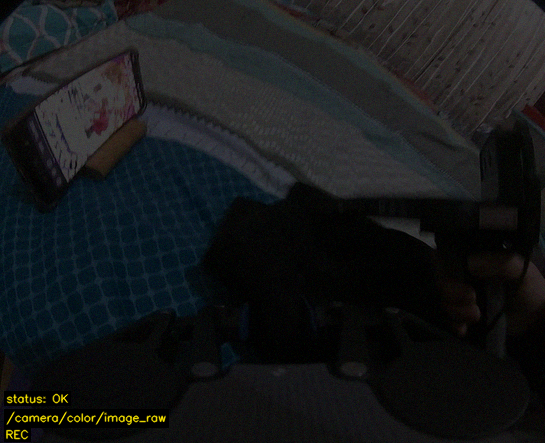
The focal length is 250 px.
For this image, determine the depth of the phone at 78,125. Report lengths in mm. About 133 mm.
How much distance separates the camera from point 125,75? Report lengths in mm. About 166 mm.
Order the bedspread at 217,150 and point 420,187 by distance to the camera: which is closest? The bedspread at 217,150.
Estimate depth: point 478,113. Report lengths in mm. About 978 mm.
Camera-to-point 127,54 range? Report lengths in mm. About 156 mm.
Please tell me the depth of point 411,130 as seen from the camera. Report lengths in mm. About 563 mm.
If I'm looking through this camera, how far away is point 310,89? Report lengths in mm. About 464 mm.
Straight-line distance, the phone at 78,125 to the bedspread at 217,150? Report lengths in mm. About 135 mm.
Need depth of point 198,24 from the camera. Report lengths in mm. About 399 mm.
